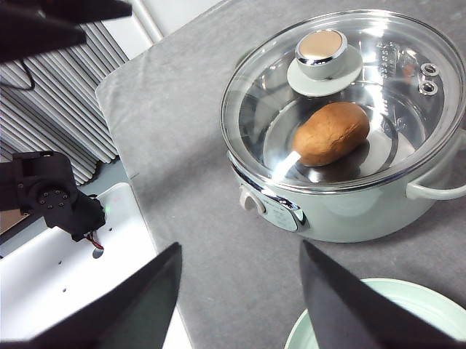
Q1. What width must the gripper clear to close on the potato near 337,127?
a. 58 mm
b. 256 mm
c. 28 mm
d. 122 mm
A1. a. 58 mm

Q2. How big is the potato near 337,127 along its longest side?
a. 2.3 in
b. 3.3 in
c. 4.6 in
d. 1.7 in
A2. b. 3.3 in

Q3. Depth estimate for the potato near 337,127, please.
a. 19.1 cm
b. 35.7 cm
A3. b. 35.7 cm

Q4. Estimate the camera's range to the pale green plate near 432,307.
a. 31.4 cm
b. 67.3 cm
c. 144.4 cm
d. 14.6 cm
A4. a. 31.4 cm

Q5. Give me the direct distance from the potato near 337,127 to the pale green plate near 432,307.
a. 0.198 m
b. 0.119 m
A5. a. 0.198 m

